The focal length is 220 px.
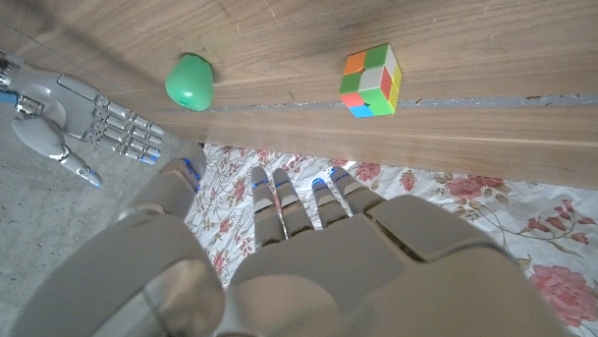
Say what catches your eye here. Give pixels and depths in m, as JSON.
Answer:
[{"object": "cube", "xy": [370, 81], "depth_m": 0.231}]

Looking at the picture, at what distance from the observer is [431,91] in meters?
0.281

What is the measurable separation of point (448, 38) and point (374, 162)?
37.3 centimetres

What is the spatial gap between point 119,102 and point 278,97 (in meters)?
0.650

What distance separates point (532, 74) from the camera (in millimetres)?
221

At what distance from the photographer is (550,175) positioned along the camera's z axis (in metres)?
0.381

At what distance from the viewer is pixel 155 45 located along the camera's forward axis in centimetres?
35.9

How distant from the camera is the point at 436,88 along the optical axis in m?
0.274

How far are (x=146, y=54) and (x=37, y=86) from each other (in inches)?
6.11

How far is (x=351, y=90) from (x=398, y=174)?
0.363 m

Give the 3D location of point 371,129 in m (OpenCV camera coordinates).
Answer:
(0.135, -0.067, 0.414)

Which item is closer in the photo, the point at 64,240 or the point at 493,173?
the point at 493,173

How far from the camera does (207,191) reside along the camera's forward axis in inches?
34.98

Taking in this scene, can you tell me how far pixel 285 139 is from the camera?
600 millimetres

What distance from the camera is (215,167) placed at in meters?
0.903

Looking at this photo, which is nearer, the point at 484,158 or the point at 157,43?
the point at 157,43

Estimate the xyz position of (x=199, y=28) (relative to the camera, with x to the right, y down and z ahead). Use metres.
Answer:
(-0.131, -0.169, 0.295)

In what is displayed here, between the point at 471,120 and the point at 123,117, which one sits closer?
the point at 471,120
